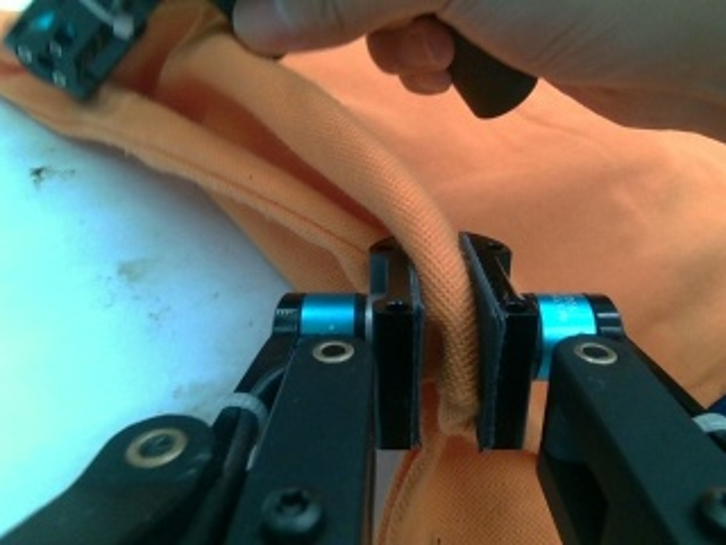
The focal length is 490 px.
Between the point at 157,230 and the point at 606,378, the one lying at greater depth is the point at 157,230.
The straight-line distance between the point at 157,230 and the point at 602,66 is 13.6 centimeters.
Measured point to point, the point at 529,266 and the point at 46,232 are 15.8 centimeters apart.
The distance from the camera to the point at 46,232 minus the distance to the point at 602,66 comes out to 6.4 centimeters.
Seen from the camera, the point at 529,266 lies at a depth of 17.4 centimeters.
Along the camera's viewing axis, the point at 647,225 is 19.0 centimeters out.
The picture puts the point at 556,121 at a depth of 21.9 centimeters.
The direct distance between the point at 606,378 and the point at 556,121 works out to 18.3 centimeters.
